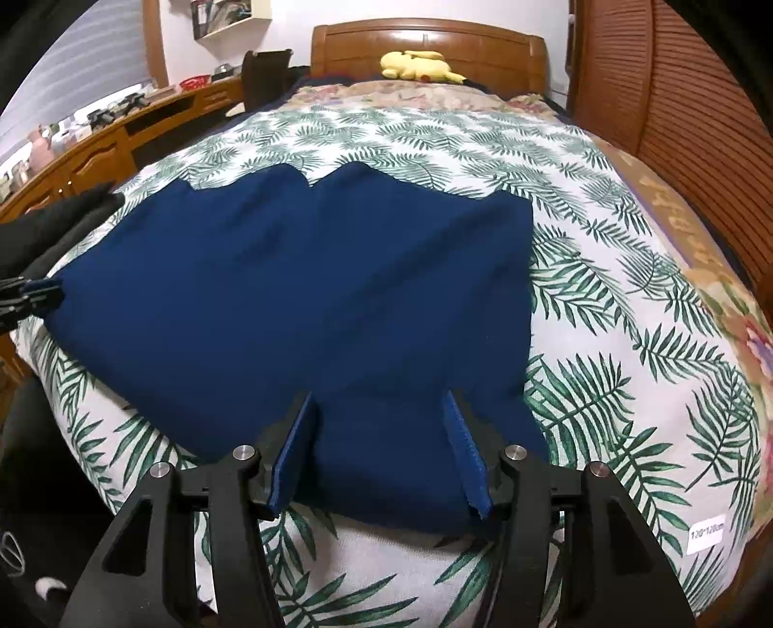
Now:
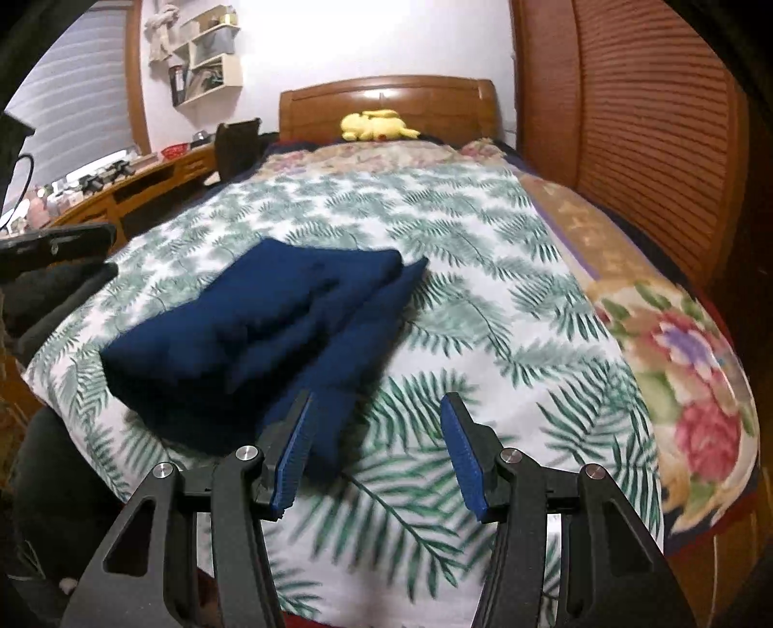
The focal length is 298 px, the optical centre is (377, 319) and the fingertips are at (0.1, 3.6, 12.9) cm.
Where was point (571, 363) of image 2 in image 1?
[701, 360]
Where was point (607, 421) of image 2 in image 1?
[733, 431]
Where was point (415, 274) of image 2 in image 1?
[528, 221]
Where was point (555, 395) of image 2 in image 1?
[698, 397]
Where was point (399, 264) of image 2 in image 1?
[509, 207]
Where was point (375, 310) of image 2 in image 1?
[501, 258]
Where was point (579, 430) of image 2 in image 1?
[716, 439]
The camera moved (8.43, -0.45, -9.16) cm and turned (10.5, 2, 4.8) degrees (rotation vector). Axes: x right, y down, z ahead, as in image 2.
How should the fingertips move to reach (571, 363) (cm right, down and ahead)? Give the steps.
In image 1: (701, 360)
Lens distortion: too large to triangulate
Depth ≈ 21.9 cm
Right of the camera ≈ 17.0 cm
Down from the camera ≈ 3.8 cm
From the fingertips = (right, down, depth) - fingertips = (17.0, 3.8, 21.9) - (0.1, 3.6, 12.9) = (16.9, 0.2, 9.0) cm
Between the fingers? no
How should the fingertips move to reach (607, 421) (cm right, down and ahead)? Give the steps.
In image 1: (733, 431)
Lens distortion: too large to triangulate
Depth ≈ 15.8 cm
Right of the camera ≈ 16.6 cm
Down from the camera ≈ 7.3 cm
From the fingertips = (right, down, depth) - fingertips = (16.6, 7.3, 15.8) - (0.1, 3.6, 12.9) = (16.5, 3.7, 2.9) cm
Between the fingers? no
